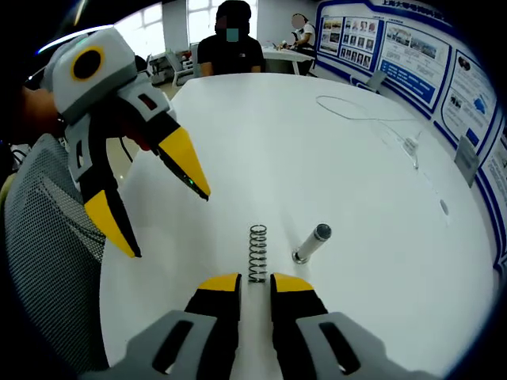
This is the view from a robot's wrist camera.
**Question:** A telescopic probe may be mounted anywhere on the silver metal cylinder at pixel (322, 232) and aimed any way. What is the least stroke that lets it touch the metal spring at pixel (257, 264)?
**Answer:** 0.9 inches.

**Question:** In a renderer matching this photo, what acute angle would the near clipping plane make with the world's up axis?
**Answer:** 52°.

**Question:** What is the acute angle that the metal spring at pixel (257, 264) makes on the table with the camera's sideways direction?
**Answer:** 89°.

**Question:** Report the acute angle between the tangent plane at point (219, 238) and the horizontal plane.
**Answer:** 0°.

